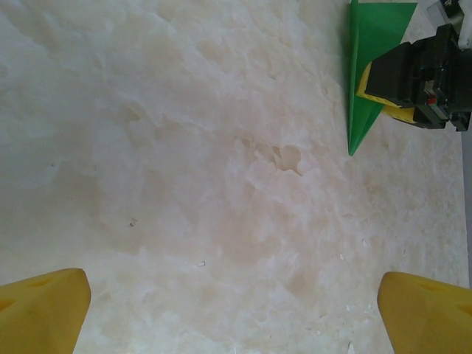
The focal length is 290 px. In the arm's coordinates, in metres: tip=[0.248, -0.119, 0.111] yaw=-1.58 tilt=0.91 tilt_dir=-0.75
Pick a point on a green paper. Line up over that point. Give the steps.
Green paper: at (379, 25)
Spot straight below the gripper: (121, 259)
Offset right in the image ~ 0.284 m
Offset up in the image ~ 0.267 m
Image right, in the arm's axes = (cos(yaw), sin(yaw)) = (cos(-1.58), sin(-1.58)) = (-0.009, -1.000)
Image up, in the arm's axes = (-sin(yaw), cos(yaw)) = (1.000, -0.009)
Move = offset right * image right + offset up * image up = 0.284 * (-0.009, -1.000) + 0.267 * (1.000, -0.009) = (0.264, -0.286) m
New position = tip + move = (0.248, -0.119) + (0.264, -0.286) = (0.512, -0.405) m
Distance to move = sqrt(0.264**2 + (-0.286)**2) = 0.389 m
Lined up to begin with (within 0.02 m)? 0.389 >= 0.02, so no
